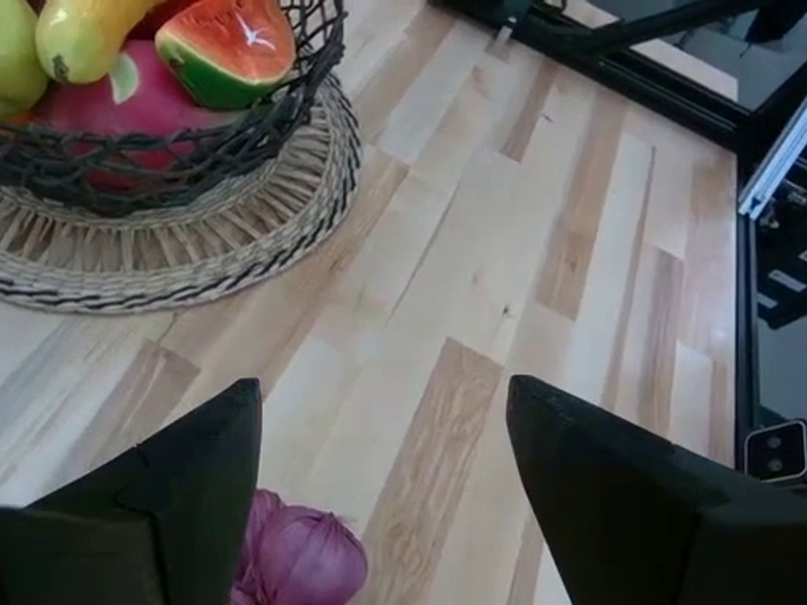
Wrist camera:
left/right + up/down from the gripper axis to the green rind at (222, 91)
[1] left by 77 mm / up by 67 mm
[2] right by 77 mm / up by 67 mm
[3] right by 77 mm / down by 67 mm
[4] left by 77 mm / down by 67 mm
[1]
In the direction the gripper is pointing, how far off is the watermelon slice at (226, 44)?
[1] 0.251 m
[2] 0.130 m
[1]
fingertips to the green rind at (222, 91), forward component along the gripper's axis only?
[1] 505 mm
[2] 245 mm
[2]
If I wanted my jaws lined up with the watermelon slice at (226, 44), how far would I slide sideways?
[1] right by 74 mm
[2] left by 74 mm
[2]
